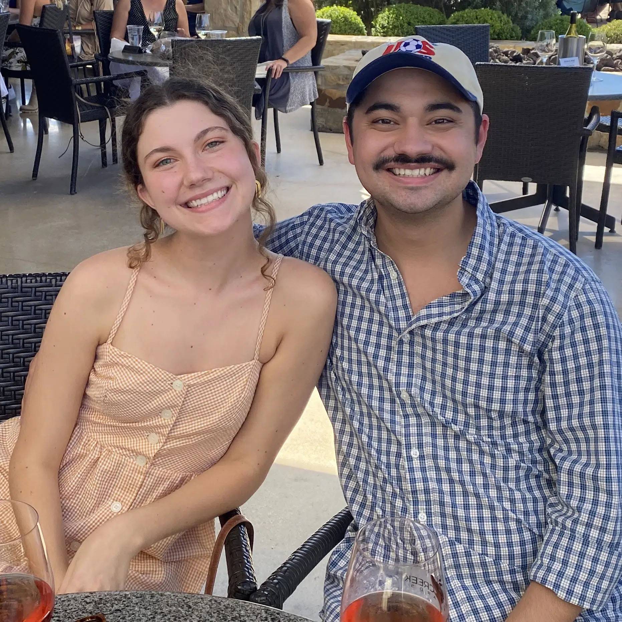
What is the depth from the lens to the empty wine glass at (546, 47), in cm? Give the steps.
Opposite edges: (545, 30), (543, 64)
True size across the line of sight: about 22.8 cm
Apparent size = sqrt((545 - 543)^2 + (64 - 30)^2) = 34 px
Focal length: about 780 px
Depth = focal length * true size / apparent size = 780 * 22.8 / 34 = 523.1 cm
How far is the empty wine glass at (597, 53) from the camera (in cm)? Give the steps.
Opposite edges: (597, 34), (597, 80)
True size across the line of sight: about 29.2 cm
Apparent size = 80 - 34 = 46 px
Depth = focal length * true size / apparent size = 780 * 29.2 / 46 = 495.1 cm
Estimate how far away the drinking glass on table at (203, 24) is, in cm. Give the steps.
Opposite edges: (203, 13), (202, 38)
True size across the line of sight: about 19.5 cm
Apparent size = sqrt((203 - 202)^2 + (38 - 13)^2) = 25 px
Depth = focal length * true size / apparent size = 780 * 19.5 / 25 = 608.4 cm
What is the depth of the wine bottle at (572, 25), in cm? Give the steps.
Opposite edges: (573, 10), (571, 36)
True size across the line of sight: about 17.1 cm
Apparent size = sqrt((573 - 571)^2 + (36 - 10)^2) = 26 px
Depth = focal length * true size / apparent size = 780 * 17.1 / 26 = 513.0 cm
